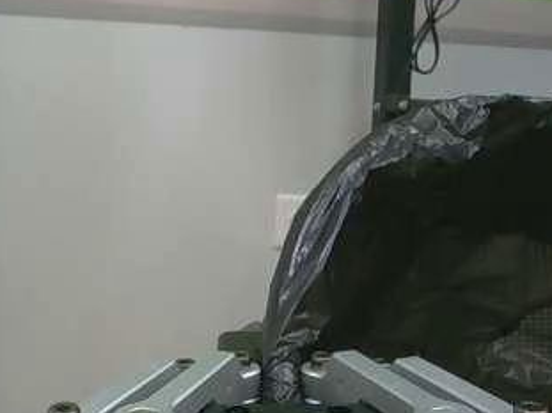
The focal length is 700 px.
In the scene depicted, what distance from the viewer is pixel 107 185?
40.79 inches

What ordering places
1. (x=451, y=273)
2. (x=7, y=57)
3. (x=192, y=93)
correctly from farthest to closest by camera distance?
(x=192, y=93) > (x=7, y=57) > (x=451, y=273)

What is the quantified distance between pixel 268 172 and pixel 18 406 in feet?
1.712

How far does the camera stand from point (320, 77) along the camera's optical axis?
1.110 m

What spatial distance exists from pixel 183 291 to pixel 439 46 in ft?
1.809

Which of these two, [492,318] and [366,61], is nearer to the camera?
[492,318]

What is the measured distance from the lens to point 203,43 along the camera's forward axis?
3.445 feet

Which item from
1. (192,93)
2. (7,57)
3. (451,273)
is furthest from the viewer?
(192,93)

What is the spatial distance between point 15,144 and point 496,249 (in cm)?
85.5

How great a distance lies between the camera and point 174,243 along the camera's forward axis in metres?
1.076

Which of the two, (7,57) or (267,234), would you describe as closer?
(7,57)

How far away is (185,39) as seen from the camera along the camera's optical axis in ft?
3.418

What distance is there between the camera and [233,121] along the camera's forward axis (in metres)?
1.079

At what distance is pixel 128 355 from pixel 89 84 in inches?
16.47

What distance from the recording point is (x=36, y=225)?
1013 millimetres

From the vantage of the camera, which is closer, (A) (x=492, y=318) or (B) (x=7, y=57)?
(A) (x=492, y=318)

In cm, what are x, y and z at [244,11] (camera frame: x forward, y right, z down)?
(106.2, -5.0, -30.0)

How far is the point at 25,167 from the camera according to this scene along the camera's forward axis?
39.30 inches

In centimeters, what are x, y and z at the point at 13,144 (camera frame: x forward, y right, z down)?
(98.9, -38.2, -9.0)

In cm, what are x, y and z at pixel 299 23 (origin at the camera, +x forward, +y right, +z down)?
(109.0, 3.5, -28.7)

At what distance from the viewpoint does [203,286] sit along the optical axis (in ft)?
3.602

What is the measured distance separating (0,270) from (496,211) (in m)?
0.887

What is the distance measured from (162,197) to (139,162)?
6.5 centimetres
